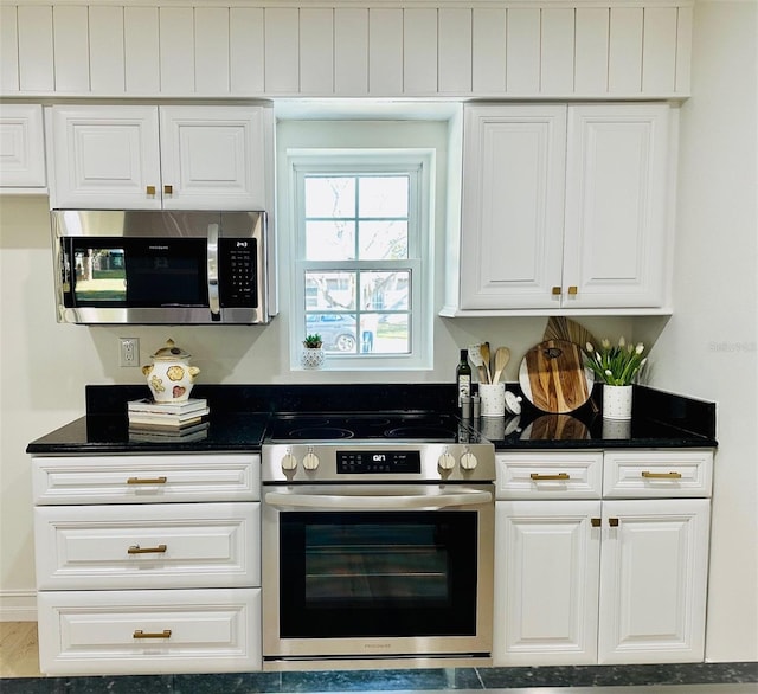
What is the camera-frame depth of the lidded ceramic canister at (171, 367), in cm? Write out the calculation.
Edge pixels: (190, 356), (153, 398)
True size parallel to the image plane ≈ 22.7 cm
Size in the image = √((190 - 153)² + (398 - 356)²) = 56 px
Focal length ≈ 590 px
Distance from the camera = focal length · true size / size in the image = 590 · 22.7 / 56 = 239.2 cm
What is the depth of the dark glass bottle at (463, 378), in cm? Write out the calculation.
Edge pixels: (460, 350), (462, 403)
True size parallel to the image plane ≈ 23.6 cm
Size in the image = √((462 - 460)² + (403 - 350)²) = 53 px
Distance from the camera = focal length · true size / size in the image = 590 · 23.6 / 53 = 262.7 cm
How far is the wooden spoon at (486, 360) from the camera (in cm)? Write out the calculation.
Edge pixels: (484, 342), (488, 384)
True size parallel to the image plane ≈ 19.1 cm
Size in the image = √((488 - 484)² + (384 - 342)²) = 42 px
Distance from the camera = focal length · true size / size in the image = 590 · 19.1 / 42 = 268.3 cm
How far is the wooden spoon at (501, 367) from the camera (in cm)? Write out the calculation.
Edge pixels: (502, 346), (498, 383)
True size parallel to the image plane ≈ 16.8 cm
Size in the image = √((502 - 498)² + (383 - 346)²) = 37 px
Distance from the camera = focal length · true size / size in the image = 590 · 16.8 / 37 = 267.9 cm
